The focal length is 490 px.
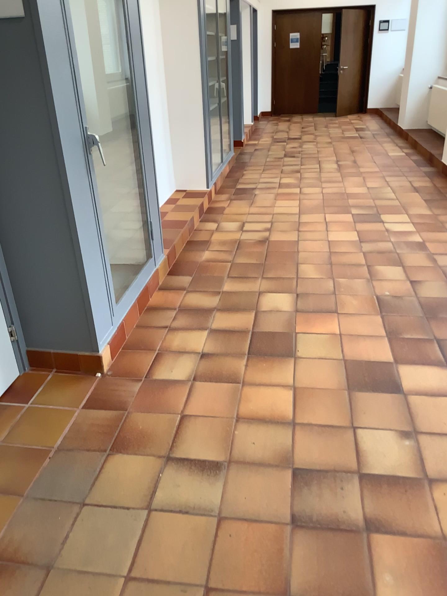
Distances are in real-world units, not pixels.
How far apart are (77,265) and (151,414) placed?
0.77 meters

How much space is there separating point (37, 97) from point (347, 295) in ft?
7.01

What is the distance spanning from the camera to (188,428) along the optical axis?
2119mm

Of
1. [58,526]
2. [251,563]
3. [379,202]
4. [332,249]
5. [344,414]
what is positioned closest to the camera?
[251,563]

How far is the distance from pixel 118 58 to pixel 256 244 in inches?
69.9

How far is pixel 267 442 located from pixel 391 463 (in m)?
0.48

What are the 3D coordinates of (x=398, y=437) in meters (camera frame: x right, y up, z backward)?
(0.72, -0.60, -2.02)

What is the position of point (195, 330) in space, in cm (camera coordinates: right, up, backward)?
(-16, -23, -288)

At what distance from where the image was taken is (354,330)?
2.81 meters

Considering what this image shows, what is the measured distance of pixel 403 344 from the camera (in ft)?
8.73

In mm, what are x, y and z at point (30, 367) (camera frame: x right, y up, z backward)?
(-982, -390, -2521)

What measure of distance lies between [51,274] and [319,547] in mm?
1617

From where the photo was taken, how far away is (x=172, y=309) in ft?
10.2

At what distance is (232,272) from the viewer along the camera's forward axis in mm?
3604

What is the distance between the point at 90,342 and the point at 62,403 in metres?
0.32

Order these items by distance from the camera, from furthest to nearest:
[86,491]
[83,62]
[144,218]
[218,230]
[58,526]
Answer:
[218,230], [144,218], [83,62], [86,491], [58,526]

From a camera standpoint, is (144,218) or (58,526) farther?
(144,218)

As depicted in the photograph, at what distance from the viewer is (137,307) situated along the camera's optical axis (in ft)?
10.2

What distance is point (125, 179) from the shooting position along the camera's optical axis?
319 cm

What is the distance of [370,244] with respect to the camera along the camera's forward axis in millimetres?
4008

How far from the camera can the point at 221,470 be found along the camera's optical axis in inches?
74.7

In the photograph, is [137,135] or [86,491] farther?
[137,135]

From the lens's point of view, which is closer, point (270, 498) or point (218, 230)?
point (270, 498)
